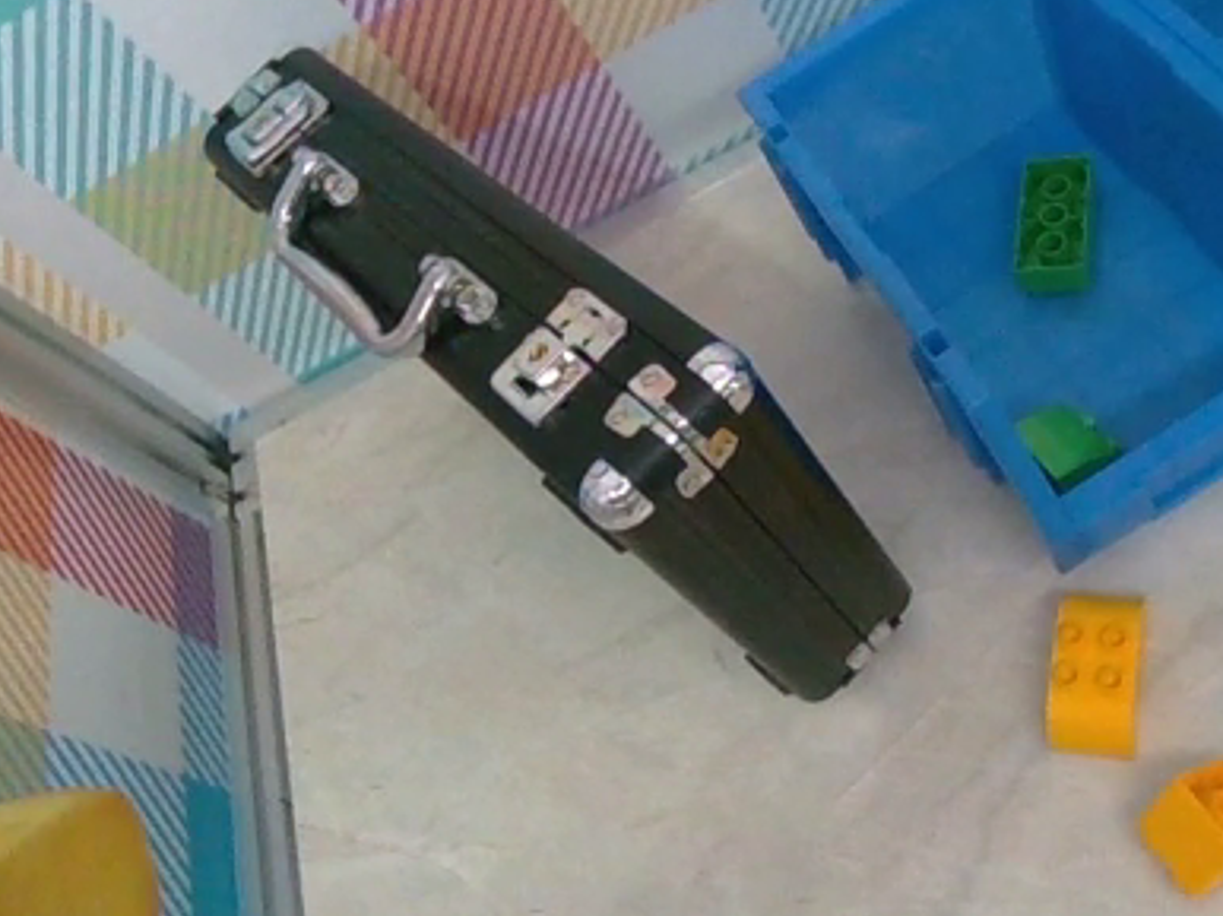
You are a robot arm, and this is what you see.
In a per-half count of items, which half's total, right or left, does the green lego at (1056, 188) not add to? Answer: Left.
In standard image coordinates, is the x value of the green lego at (1056, 188) greater than half the image width? Answer: Yes.
